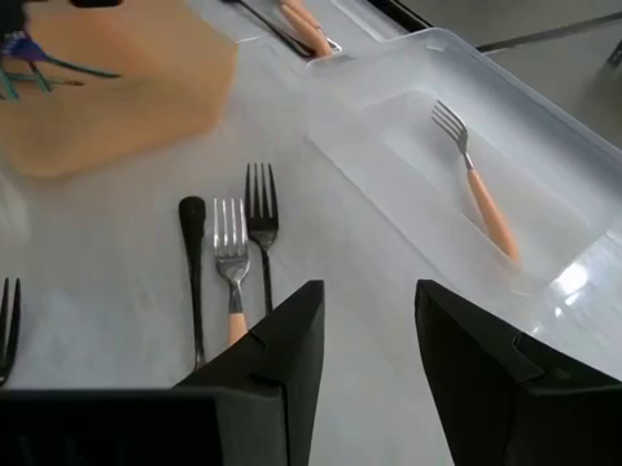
Prompt: Estimate the distance between the camera and pixel (51, 64). Measure in centimetres. A rough figure will do. Tell me briefly.
Response: 41 centimetres from the camera.

Prompt: Estimate depth: the orange fork at pixel (485, 206). Measure in centimetres. A rough figure will do. Tell me briefly.
Response: 35 centimetres, roughly.

Prompt: What's the depth of pixel (311, 20) in this frame (centimetres)? A rough figure will do. Tell me briefly.
Response: 51 centimetres or so.

Prompt: How far away does pixel (215, 378) sit from the point where this was shot (centimetres)? A rough figure will do. Tell me briefly.
Response: Looks like 6 centimetres.

Prompt: Has pixel (577, 447) got more than 2.8 centimetres of space between it and the camera?
Response: yes

Prompt: From the camera, how far is pixel (16, 321) (centimetres)? A rough figure will do. Tell me briefly.
Response: 26 centimetres or so.

Prompt: Please tell me the depth of pixel (254, 376) as seen from the camera. Measure in centimetres. A rough figure will do. Tell me briefly.
Response: Somewhere near 6 centimetres.

